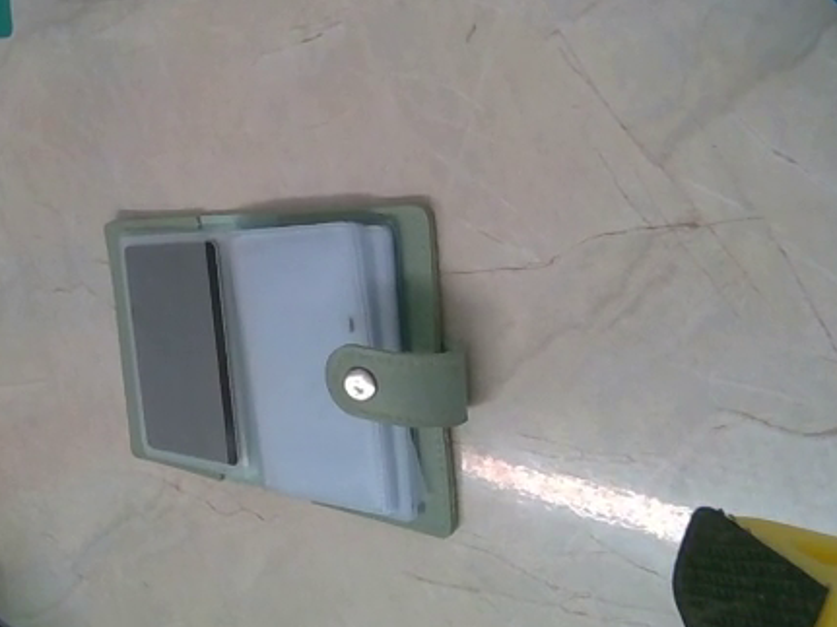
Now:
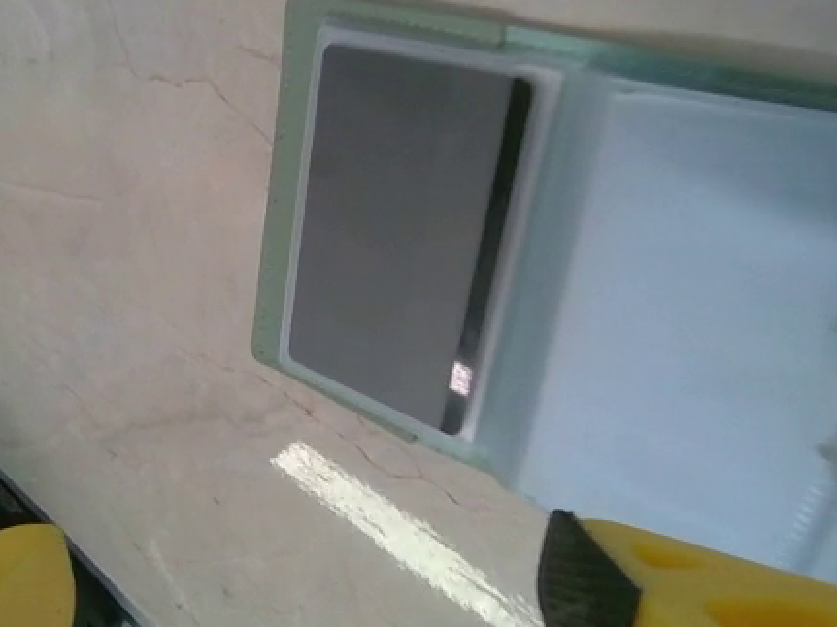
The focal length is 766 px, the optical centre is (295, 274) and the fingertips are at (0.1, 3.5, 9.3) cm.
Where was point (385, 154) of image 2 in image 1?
[163, 301]
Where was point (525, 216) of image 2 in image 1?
[228, 316]
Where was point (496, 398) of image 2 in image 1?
[247, 430]
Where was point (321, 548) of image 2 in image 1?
[209, 593]
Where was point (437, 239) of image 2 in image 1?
[197, 342]
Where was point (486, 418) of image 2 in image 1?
[249, 447]
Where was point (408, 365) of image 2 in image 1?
[207, 426]
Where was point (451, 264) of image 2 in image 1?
[207, 354]
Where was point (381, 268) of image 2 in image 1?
[178, 369]
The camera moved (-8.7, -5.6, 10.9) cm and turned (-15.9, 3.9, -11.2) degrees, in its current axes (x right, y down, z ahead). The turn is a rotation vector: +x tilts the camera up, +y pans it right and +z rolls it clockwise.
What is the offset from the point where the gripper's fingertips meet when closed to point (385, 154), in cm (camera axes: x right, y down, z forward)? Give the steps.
In image 1: (163, 301)
Lens distortion: small
Corrected for the turn = (163, 301) rotated by (15.9, -3.9, 11.2) degrees = (122, 52)
Disparity in x = 122 - 385 = -263 px
Pixels from centre = 122 - 295 = -173 px
Depth = (focal length * move right - pixels from centre * move ahead) / disparity = (766 * (-8.7) - (-173) * 10.9) / (-263) = (-6664.2 - (-1885.7)) / (-263) = -4778.5 / (-263) = 18.2 cm
Right of the camera = (x - centre x) * depth / focal length = (385 - 295) * 18.2 / 766 = 2.1 cm
Down from the camera = (y - centre y) * depth / focal length = (154 - 274) * 18.2 / 766 = -2.9 cm
Offset = (right, down, depth) - fingertips = (2.1, -2.9, 18.2) - (0.1, 3.5, 9.3) = (2.0, -6.4, 8.9) cm
Between the fingers? no
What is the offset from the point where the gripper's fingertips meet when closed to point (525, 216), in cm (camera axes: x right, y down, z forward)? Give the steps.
In image 1: (228, 316)
Lens distortion: small
Corrected for the turn = (228, 316) rotated by (15.9, -3.9, 11.2) degrees = (187, 81)
Disparity in x = 187 - 525 = -338 px
Pixels from centre = 187 - 295 = -108 px
Depth = (focal length * move right - pixels from centre * move ahead) / disparity = (766 * (-8.7) - (-108) * 10.9) / (-338) = (-6664.2 - (-1177.2)) / (-338) = -5487 / (-338) = 16.2 cm
Right of the camera = (x - centre x) * depth / focal length = (525 - 295) * 16.2 / 766 = 4.9 cm
Down from the camera = (y - centre y) * depth / focal length = (216 - 274) * 16.2 / 766 = -1.2 cm
Offset = (right, down, depth) - fingertips = (4.9, -1.2, 16.2) - (0.1, 3.5, 9.3) = (4.8, -4.7, 6.9) cm
Between the fingers? no
